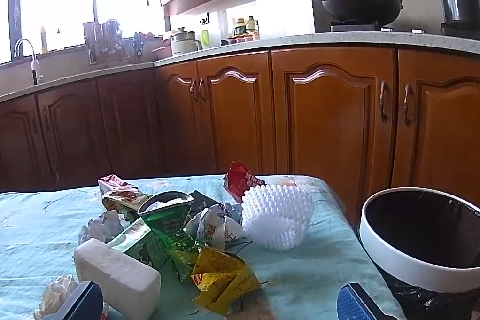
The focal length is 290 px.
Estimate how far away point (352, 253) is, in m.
0.27
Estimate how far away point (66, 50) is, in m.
1.45
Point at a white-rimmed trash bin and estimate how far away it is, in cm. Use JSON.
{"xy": [435, 248], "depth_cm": 33.2}
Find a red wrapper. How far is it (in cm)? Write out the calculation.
Location: (239, 178)
Endpoints: (228, 191), (250, 171)
Size in pixels = sqrt((250 - 228)**2 + (191 - 171)**2) = 30 px
True size ~ 3.9 cm
Distance from the camera = focal length * true size / size in pixels = 290 * 3.9 / 30 = 37.7 cm
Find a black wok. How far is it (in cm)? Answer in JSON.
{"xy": [351, 4], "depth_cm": 67.9}
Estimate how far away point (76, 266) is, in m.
0.22
